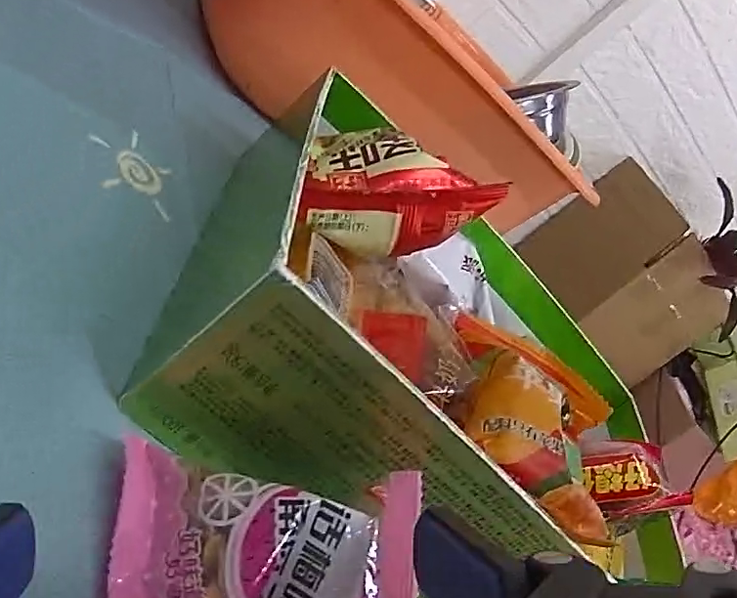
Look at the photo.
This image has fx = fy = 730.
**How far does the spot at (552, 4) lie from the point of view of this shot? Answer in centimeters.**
Estimated at 68.7 cm.

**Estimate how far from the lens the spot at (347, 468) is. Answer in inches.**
7.8 in, roughly.

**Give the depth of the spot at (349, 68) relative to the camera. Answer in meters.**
It's roughly 0.403 m from the lens.

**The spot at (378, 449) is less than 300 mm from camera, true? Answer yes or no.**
Yes

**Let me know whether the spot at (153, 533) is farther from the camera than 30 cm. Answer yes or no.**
No

